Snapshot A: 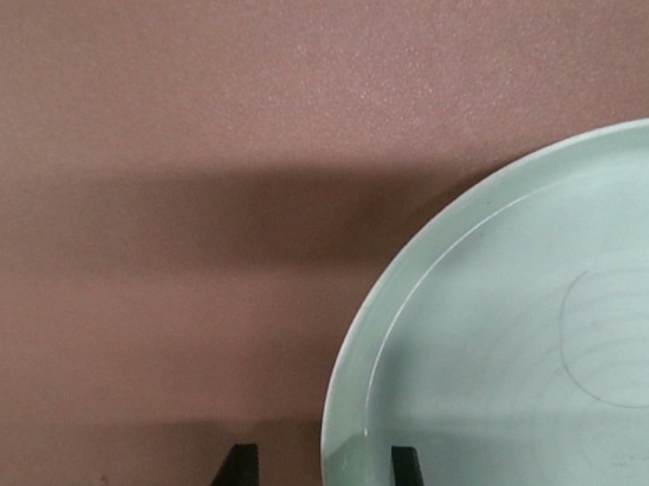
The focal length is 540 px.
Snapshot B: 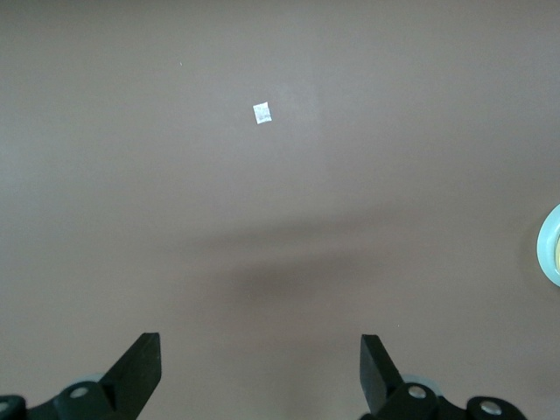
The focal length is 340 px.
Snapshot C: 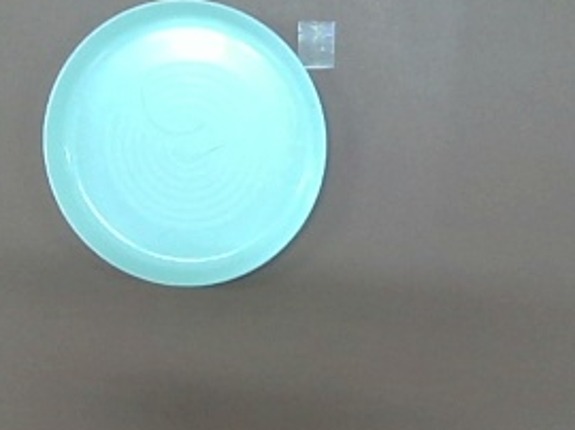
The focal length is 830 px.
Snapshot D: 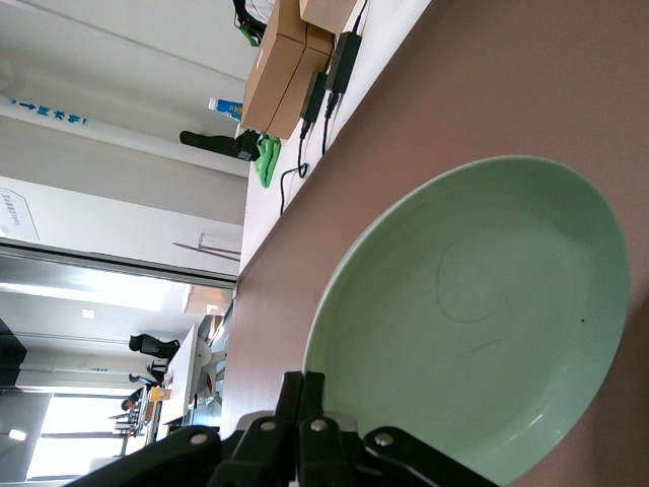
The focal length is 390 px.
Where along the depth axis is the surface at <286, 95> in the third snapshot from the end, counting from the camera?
Approx. 54.4 centimetres.
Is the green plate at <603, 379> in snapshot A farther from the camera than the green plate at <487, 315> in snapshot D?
Nope.
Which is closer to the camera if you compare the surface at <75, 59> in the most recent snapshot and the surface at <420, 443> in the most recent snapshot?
The surface at <420, 443> in the most recent snapshot.
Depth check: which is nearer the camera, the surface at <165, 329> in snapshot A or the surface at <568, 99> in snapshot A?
The surface at <568, 99> in snapshot A.
